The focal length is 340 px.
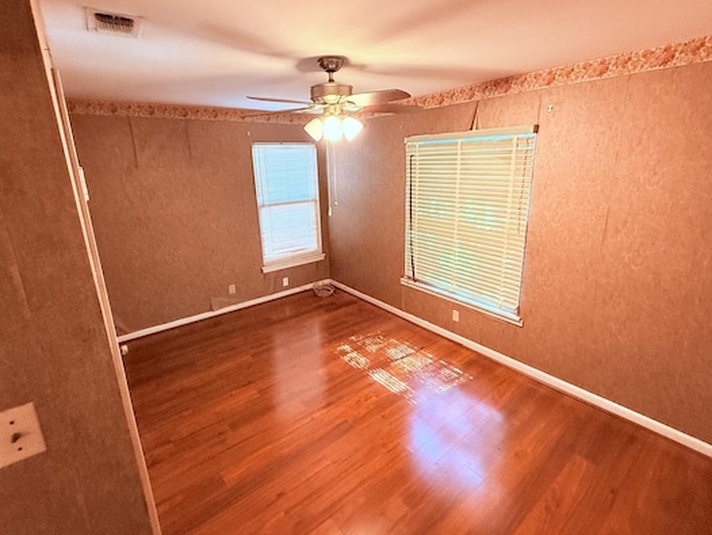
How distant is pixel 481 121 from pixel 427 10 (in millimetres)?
1603

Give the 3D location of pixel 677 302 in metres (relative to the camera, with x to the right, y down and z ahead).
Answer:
(1.94, 0.20, 2.07)

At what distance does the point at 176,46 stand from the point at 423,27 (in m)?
1.24

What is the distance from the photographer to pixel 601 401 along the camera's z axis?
252 cm

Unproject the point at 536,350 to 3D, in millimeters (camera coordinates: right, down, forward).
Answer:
(1476, 663, 2821)

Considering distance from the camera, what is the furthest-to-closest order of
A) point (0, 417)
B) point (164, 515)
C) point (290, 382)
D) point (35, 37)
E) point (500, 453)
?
point (290, 382), point (500, 453), point (164, 515), point (0, 417), point (35, 37)

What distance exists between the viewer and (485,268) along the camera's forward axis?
10.0ft

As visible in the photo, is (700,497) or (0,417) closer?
(0,417)

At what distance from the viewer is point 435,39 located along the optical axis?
1.68 metres

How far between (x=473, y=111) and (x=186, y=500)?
11.0 ft

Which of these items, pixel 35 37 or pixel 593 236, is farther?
pixel 593 236

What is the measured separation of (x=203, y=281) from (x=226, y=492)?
254 cm

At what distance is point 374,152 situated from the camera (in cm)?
378

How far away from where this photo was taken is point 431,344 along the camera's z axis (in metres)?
3.43

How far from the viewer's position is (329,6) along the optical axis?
1.29 m

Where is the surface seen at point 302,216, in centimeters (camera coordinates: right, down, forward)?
(-74, -72, 461)

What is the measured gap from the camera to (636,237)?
215 cm

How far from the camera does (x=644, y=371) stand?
2280mm

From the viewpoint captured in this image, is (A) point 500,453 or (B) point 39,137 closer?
(B) point 39,137

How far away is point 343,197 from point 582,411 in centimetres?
328

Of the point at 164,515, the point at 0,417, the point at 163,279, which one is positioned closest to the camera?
the point at 0,417

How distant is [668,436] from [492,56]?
2649 mm

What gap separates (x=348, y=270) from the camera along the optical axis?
470cm
